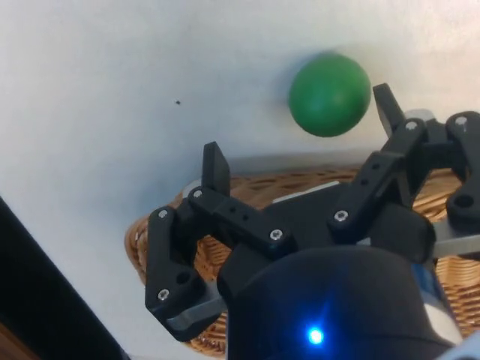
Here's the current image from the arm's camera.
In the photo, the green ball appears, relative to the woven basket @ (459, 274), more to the left.
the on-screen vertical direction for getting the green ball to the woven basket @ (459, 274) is down
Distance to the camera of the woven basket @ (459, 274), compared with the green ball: farther.
